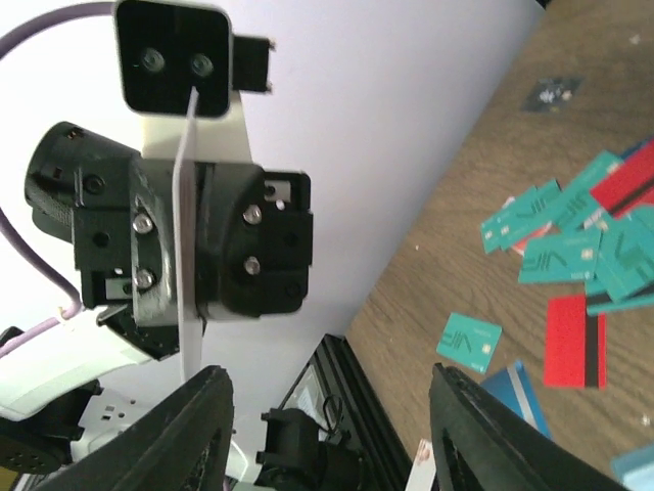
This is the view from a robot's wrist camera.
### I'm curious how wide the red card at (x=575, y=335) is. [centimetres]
5.0

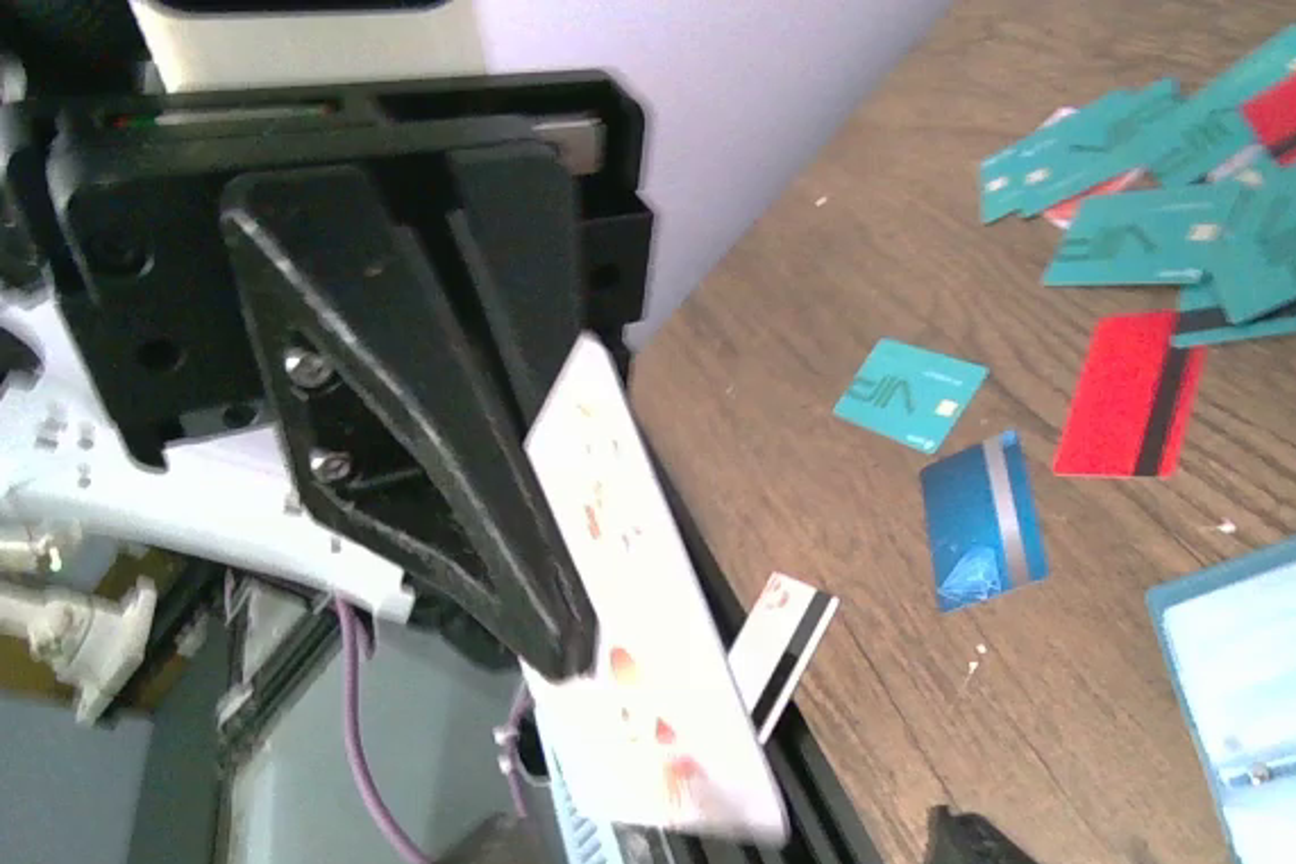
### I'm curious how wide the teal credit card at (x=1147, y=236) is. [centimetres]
7.6

